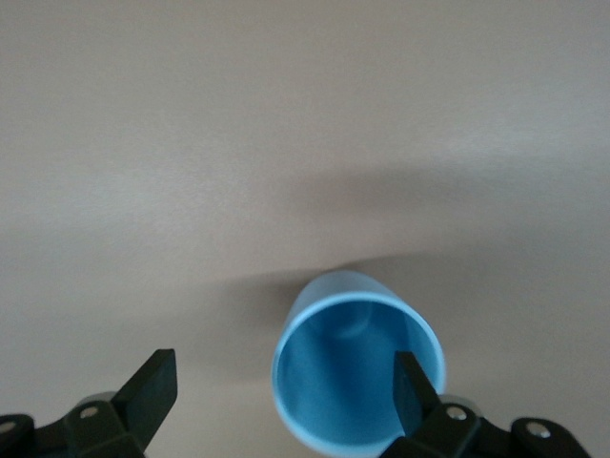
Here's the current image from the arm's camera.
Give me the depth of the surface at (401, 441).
9 centimeters

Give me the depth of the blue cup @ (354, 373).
22 centimeters

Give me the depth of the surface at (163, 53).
24 centimeters

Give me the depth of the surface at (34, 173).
25 centimeters

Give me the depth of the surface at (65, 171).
25 centimeters

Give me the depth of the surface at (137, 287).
26 centimeters

